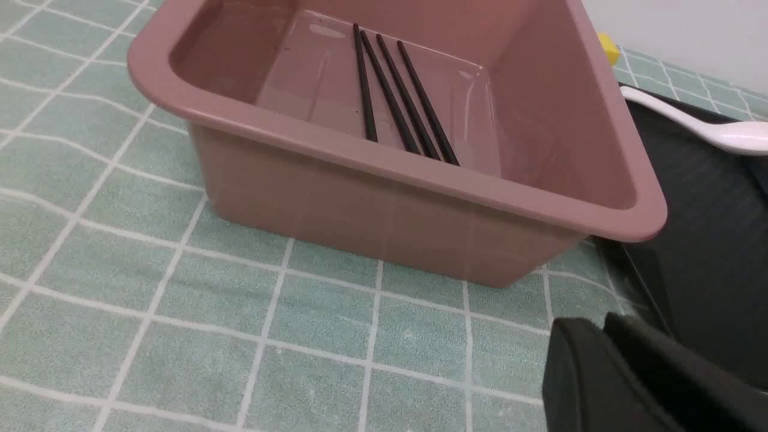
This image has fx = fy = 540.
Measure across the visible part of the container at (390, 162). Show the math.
True size ≈ 20.8 cm
Opposite edges: (194, 143), (641, 143)
Size in the image = 641 - 194 = 447 px
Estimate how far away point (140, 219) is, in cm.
26.0
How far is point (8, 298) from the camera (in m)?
0.21
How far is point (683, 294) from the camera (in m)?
0.33
